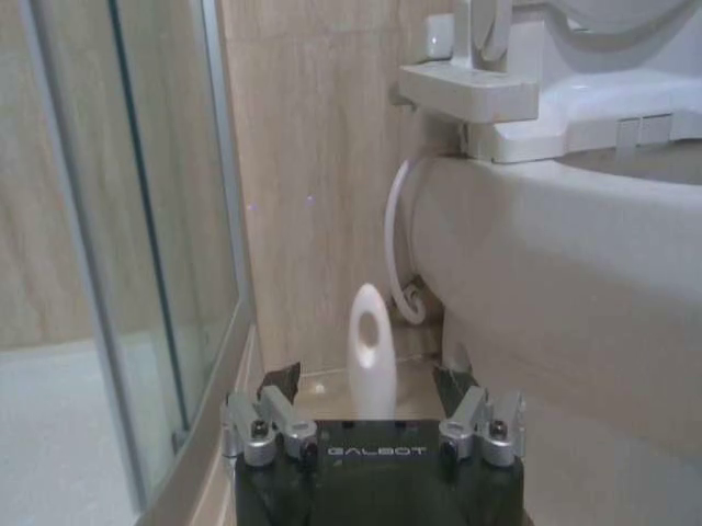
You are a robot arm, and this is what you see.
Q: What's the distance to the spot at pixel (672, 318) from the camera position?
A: 276 millimeters
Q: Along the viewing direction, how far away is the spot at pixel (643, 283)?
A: 292 millimeters
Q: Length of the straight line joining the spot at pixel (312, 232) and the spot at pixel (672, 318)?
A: 617 millimeters
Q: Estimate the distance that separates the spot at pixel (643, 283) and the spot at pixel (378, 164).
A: 562 millimeters
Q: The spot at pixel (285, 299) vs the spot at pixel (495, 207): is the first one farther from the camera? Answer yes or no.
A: yes
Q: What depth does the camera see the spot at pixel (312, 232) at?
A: 783 millimeters
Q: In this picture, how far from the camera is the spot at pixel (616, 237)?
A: 307 millimeters
